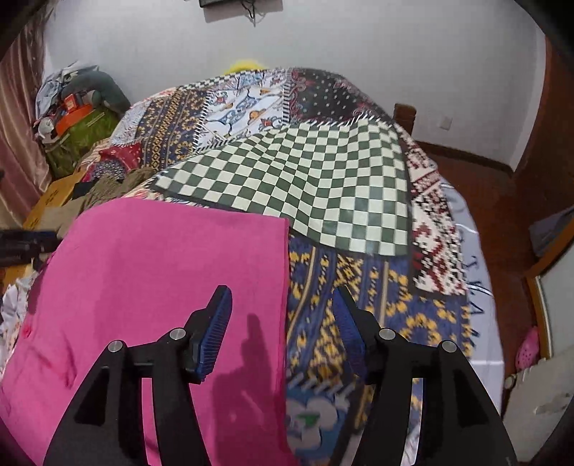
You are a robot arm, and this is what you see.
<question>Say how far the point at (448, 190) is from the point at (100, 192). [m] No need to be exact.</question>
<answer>roughly 0.57 m</answer>
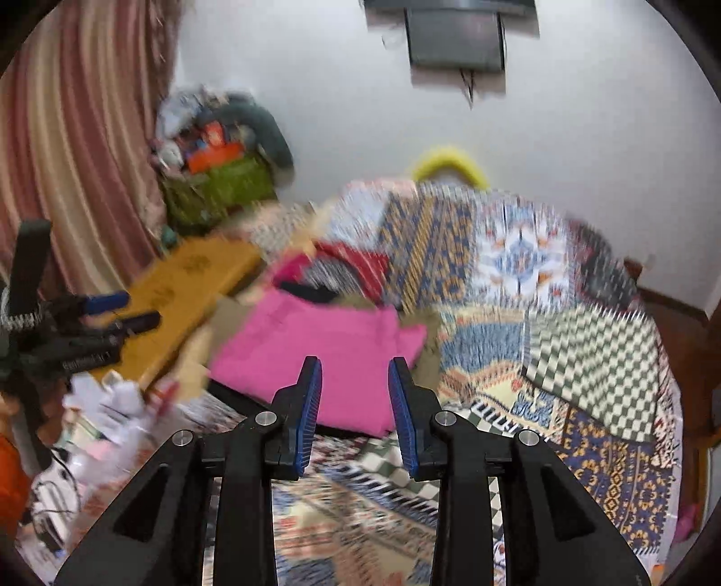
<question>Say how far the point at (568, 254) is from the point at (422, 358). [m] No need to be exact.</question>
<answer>roughly 0.35 m</answer>
